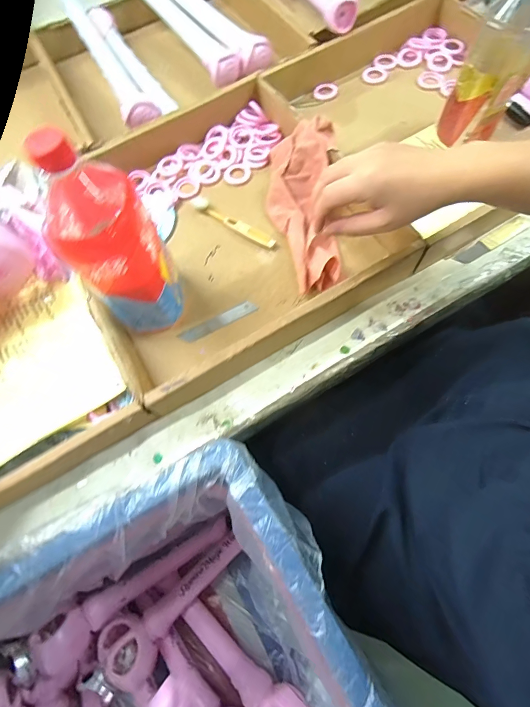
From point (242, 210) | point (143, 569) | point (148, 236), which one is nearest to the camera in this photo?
point (148, 236)

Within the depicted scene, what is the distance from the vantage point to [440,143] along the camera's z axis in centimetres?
50.3

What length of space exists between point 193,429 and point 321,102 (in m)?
0.54

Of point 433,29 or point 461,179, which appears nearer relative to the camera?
point 461,179

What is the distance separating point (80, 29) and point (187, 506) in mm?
757

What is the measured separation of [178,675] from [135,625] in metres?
0.11

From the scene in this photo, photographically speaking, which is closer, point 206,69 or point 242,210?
point 242,210

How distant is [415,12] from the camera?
0.56m

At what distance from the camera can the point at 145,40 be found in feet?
2.11

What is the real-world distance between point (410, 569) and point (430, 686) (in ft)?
0.46

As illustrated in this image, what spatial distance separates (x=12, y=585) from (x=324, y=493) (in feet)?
1.11

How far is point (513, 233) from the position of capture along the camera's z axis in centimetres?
44.3

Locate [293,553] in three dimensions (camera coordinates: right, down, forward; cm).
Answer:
(2.6, 17.9, 31.9)

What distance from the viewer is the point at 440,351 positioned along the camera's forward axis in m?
0.53

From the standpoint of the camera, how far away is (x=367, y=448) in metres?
0.50

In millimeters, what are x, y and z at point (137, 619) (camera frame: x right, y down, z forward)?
(-210, 439, 587)

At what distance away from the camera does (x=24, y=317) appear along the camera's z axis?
416 millimetres

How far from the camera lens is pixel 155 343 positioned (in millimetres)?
428

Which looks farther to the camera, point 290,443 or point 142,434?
point 290,443

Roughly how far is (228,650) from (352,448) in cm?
41.4

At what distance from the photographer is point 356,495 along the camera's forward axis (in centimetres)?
45.1

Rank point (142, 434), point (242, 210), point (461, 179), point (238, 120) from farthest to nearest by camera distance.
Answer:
point (238, 120)
point (242, 210)
point (142, 434)
point (461, 179)

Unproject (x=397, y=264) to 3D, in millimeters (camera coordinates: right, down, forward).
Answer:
(143, -97, 385)
